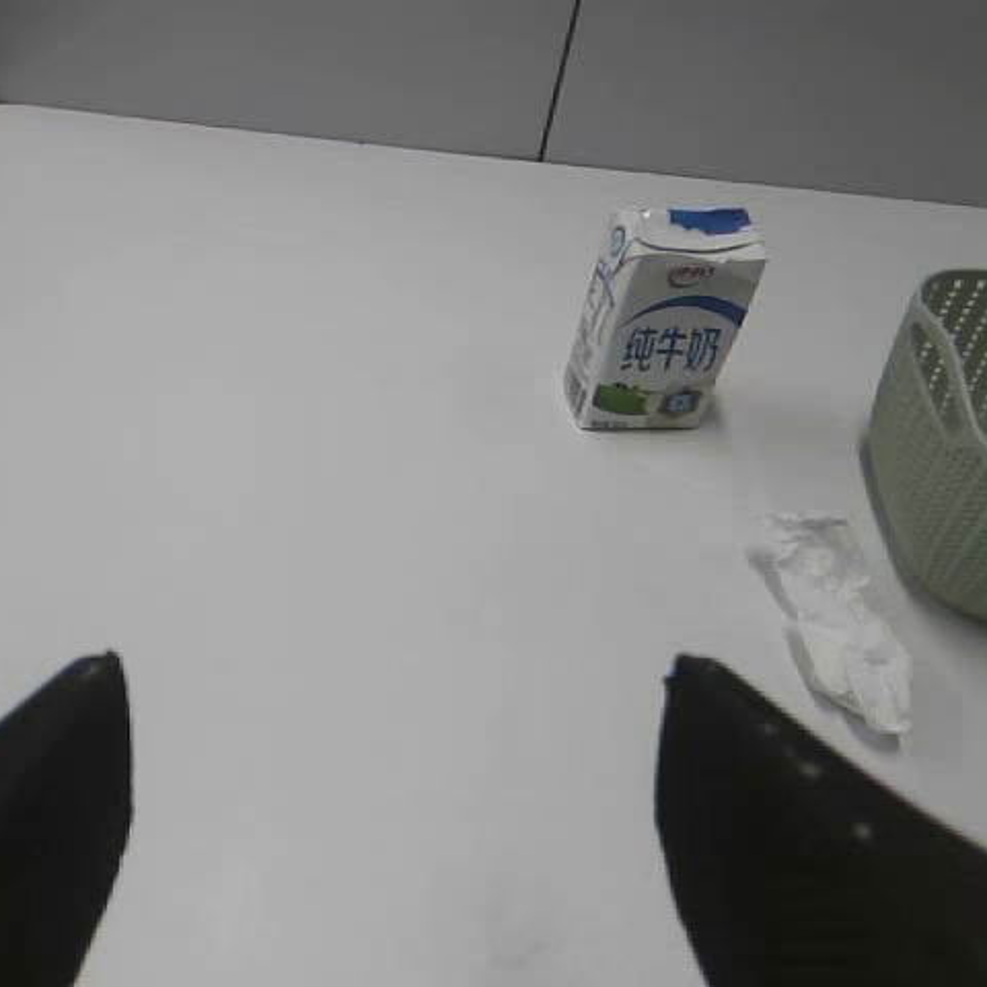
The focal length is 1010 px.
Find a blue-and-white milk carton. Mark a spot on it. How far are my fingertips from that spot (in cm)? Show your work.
Where the fingertips would meet: pixel (395, 736), depth ≈ 12.0 cm
Blue-and-white milk carton: pixel (661, 321), depth ≈ 47.3 cm
Forward = object depth − fingertip depth = 47.3 − 12.0 = 35.3 cm
Right of the fingertips ≈ 13.1 cm
Down from the fingertips ≈ -9.9 cm
Straight-line distance = √(forward² + right² + down²) = √(35.3² + 13.1² + (-9.9)²) = 38.9 cm
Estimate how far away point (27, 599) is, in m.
0.42
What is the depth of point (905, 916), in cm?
6.9
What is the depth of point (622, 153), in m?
0.71
